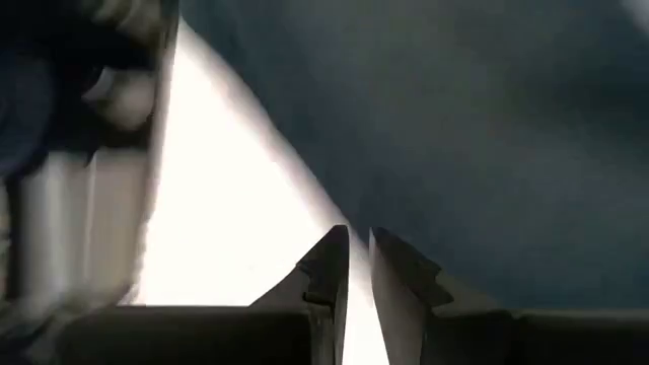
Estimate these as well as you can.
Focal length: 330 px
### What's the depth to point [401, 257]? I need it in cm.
Approximately 8.0 centimetres.

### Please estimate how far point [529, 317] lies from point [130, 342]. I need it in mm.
Somewhere around 43 millimetres.

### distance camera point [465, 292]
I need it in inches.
It's roughly 2.5 inches from the lens.

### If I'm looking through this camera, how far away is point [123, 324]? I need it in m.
Depth: 0.034 metres.

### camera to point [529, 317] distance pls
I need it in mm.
Approximately 35 millimetres.

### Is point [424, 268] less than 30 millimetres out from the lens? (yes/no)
No

